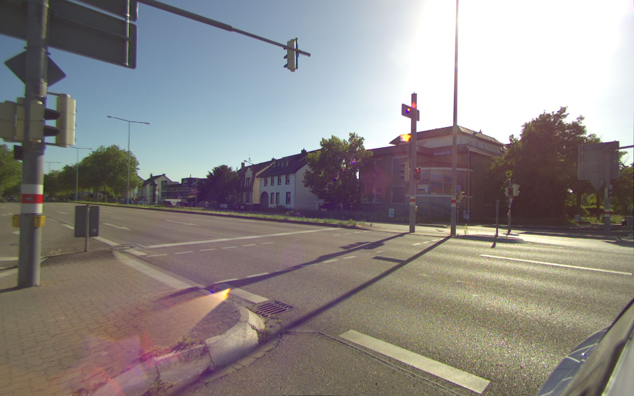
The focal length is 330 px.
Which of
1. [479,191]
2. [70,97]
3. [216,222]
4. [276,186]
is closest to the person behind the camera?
[70,97]

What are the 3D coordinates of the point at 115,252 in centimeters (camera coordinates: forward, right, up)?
(813, -489, -138)

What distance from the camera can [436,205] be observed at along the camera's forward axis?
131ft

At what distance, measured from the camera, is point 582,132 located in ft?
124

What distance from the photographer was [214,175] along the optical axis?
6890 centimetres

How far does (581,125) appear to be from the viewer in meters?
36.0

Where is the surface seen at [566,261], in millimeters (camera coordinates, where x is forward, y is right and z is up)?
(7873, 6101, -1563)

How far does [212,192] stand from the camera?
71237mm

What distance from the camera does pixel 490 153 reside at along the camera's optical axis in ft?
145

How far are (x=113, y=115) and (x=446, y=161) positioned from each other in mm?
45110

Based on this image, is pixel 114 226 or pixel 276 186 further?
pixel 276 186

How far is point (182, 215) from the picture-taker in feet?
83.1

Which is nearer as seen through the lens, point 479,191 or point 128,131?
point 479,191

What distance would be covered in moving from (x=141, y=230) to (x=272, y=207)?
4022 centimetres

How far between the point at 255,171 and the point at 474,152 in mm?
40989

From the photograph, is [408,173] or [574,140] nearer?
[408,173]

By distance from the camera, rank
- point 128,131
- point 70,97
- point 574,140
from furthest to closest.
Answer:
point 128,131, point 574,140, point 70,97

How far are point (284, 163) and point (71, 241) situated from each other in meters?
47.7

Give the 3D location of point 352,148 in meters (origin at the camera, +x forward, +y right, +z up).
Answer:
(42.55, 5.14, 5.77)

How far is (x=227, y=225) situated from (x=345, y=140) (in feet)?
105

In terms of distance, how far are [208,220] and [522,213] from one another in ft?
117

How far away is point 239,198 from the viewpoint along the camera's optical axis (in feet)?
240

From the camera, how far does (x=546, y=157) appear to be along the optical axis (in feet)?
112
